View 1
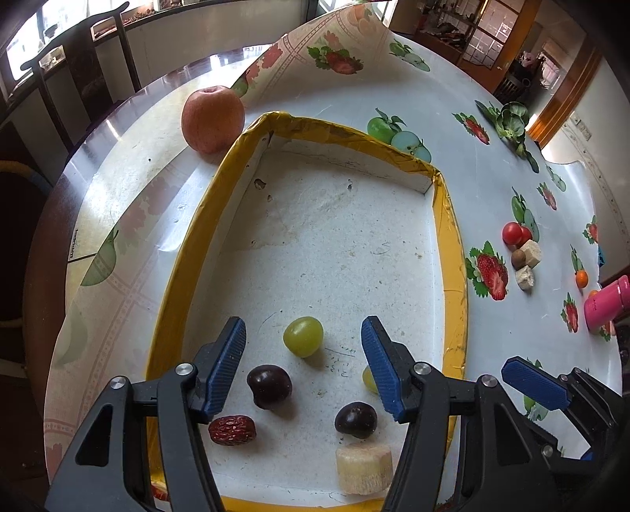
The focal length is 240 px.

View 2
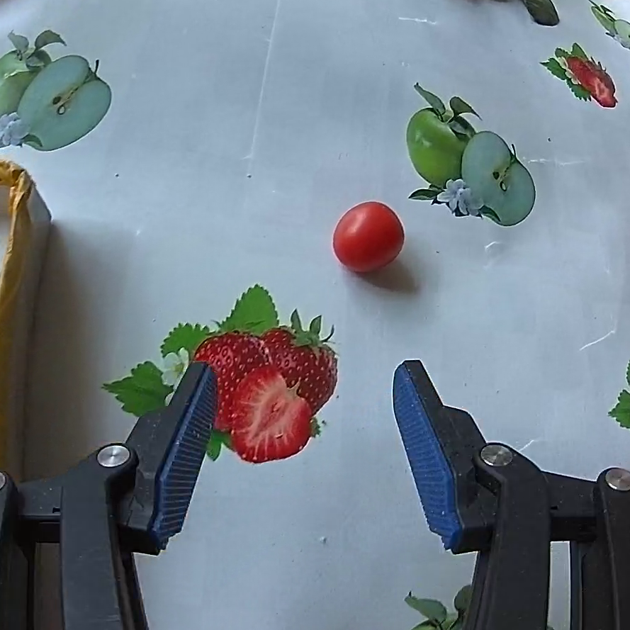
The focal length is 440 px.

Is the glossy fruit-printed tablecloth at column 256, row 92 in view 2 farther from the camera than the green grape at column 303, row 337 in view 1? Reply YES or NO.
YES.
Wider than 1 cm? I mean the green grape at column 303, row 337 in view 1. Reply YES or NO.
YES.
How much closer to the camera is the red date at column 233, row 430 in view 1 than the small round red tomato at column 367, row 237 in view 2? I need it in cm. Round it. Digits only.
7
